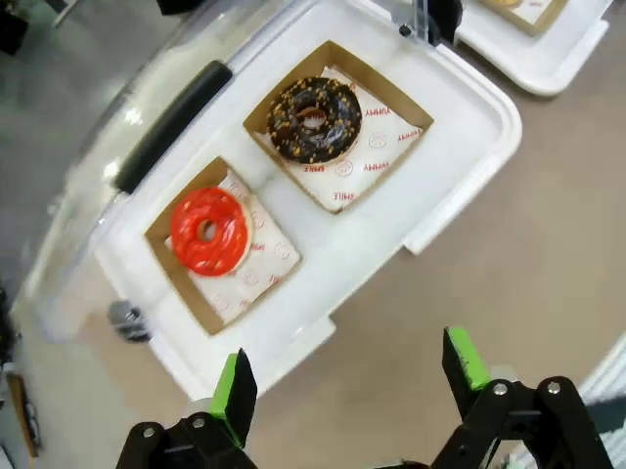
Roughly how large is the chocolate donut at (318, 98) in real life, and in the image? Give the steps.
Actual size ≈ 9.0 cm
Edge pixels: (268, 120), (361, 120)
Apparent size = 361 − 268 = 93 px
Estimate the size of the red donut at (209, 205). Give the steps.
Actual size ≈ 8.9 cm
Edge pixels: (211, 188), (211, 276)
Apparent size = 276 − 188 = 88 px
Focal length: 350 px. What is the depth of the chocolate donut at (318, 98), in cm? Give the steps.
Depth = focal length × actual size ÷ apparent size = 350 × 9.0 ÷ 93 = 33.9 cm
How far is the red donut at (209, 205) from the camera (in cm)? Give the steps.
Depth = focal length × actual size ÷ apparent size = 350 × 8.9 ÷ 88 = 35.4 cm
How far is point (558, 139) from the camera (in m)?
0.299
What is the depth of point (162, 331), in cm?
37.6
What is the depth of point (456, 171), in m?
0.315
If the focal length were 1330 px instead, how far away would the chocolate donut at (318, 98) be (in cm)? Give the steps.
Depth = focal length × actual size ÷ apparent size = 1330 × 9.0 ÷ 93 = 128.7 cm
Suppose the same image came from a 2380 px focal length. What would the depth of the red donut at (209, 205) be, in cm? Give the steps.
Depth = focal length × actual size ÷ apparent size = 2380 × 8.9 ÷ 88 = 240.7 cm
